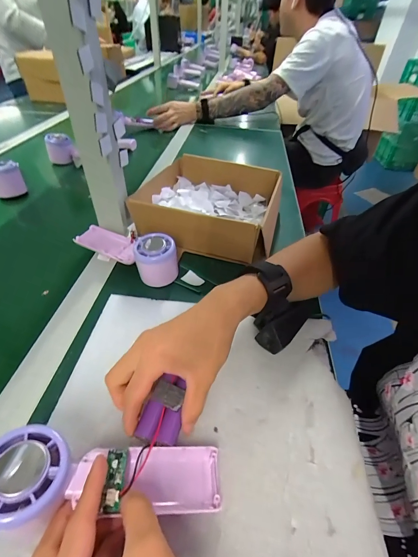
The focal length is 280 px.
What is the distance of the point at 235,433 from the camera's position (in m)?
0.26

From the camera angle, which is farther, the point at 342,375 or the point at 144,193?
the point at 144,193

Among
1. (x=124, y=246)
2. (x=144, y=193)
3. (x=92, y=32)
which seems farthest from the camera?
(x=144, y=193)

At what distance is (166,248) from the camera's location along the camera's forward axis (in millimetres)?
374

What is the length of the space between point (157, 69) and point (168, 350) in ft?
6.86

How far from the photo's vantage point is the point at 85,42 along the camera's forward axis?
0.29 m

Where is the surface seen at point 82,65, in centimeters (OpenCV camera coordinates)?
(-13.2, -22.3, 29.5)

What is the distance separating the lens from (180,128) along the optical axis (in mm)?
978

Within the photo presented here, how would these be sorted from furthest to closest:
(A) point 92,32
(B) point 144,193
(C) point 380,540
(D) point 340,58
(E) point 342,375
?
(D) point 340,58 → (B) point 144,193 → (E) point 342,375 → (A) point 92,32 → (C) point 380,540

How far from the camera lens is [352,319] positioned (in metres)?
0.37

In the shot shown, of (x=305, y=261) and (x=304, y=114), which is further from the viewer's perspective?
(x=304, y=114)

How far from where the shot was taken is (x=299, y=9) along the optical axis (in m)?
1.02

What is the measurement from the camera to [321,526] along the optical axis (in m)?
0.21

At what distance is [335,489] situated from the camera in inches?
8.87

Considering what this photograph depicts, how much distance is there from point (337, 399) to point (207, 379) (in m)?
0.14

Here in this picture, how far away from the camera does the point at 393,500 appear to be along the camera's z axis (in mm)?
258

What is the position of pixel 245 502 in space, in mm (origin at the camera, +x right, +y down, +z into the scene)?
(29, 175, 221)

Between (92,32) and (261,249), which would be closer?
(92,32)

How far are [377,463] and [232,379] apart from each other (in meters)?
0.17

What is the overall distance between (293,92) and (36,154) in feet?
2.86

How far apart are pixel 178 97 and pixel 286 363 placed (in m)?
1.48

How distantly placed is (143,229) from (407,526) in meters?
0.45

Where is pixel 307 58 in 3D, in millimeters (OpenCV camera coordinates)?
(328, -730, 935)
